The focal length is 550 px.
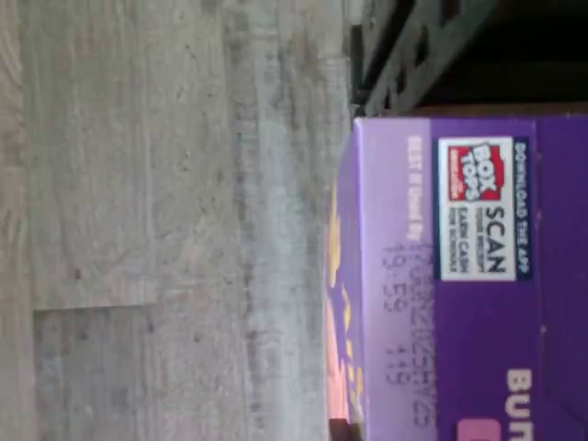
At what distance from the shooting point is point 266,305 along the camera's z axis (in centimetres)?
38.8

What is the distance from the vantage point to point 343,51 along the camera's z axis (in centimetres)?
39.6

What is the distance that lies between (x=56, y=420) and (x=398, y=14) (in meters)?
0.336

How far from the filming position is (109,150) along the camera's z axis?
0.388m

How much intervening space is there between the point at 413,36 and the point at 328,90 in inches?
7.71

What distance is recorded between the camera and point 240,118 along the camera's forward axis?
0.392 metres

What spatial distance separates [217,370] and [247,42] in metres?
0.231

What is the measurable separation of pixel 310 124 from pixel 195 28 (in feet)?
0.347

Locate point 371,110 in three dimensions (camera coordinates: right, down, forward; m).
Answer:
(0.041, -0.070, 0.324)

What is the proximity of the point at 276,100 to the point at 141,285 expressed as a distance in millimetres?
160

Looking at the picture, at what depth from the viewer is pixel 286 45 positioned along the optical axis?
15.52 inches

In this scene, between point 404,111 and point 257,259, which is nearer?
point 404,111

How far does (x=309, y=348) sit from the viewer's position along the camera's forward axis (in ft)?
1.272

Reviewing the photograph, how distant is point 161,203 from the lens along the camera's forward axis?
1.273 ft

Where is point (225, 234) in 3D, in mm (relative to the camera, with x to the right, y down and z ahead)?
(-54, 3, 389)

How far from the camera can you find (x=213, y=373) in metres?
0.385

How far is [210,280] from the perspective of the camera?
1.270 feet

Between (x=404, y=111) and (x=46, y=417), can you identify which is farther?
(x=46, y=417)

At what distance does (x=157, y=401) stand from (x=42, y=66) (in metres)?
0.245

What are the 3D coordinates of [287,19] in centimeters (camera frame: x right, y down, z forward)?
(-1.1, -14.9, 39.5)
